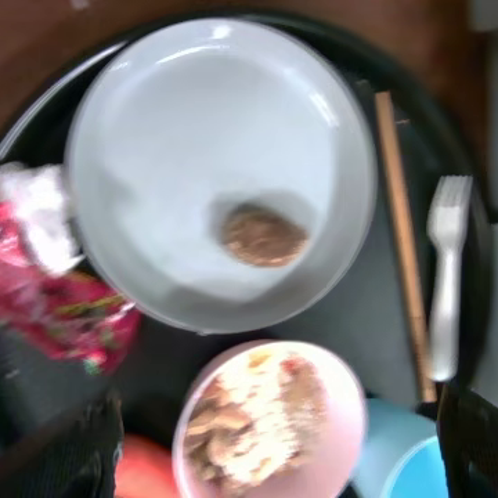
- does the blue cup fall within 400 mm of gripper tips
Write 1 for yes and 0 for no.
- 1
- Is the white fork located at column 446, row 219 found on the right side of the jaws from the camera's view? Write 1 for yes and 0 for no.
- 1
- Teleop check — nudging the hand 100 mm forward, would it still be short of the white fork? Write 1 for yes and 0 for no.
- 1
